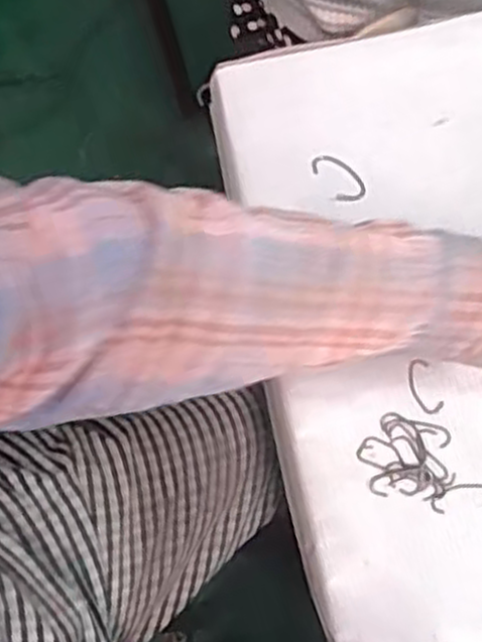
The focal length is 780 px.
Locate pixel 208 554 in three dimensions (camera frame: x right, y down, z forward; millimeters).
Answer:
(-24, 175, 574)

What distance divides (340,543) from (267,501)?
0.668 ft

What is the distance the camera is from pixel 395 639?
0.376 metres

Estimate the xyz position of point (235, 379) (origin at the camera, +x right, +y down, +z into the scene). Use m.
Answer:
(-0.002, 0.025, 0.323)

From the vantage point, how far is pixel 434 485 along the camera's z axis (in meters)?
0.401

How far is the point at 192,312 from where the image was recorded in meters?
0.299

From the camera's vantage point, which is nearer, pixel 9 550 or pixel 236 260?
pixel 236 260

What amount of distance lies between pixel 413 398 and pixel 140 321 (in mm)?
183

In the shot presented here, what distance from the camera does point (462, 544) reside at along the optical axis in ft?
1.274

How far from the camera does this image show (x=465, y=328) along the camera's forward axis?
12.95 inches

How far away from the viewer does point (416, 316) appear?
321mm

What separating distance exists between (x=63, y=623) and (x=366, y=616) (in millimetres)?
180

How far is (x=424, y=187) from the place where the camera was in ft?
1.555

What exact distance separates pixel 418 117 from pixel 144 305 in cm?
26.5

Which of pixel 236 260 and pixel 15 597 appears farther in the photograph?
pixel 15 597

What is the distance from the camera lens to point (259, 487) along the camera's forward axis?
23.12 inches

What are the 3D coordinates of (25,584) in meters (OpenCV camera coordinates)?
(-0.123, 0.153, 0.458)

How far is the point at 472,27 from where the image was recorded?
50.2cm

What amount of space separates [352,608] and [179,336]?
0.182 metres

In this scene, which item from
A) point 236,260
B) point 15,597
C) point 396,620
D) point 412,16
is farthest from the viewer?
point 412,16

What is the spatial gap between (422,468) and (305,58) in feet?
0.880

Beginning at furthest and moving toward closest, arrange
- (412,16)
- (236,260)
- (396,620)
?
(412,16) > (396,620) > (236,260)

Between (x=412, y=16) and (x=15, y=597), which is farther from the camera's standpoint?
(x=412, y=16)
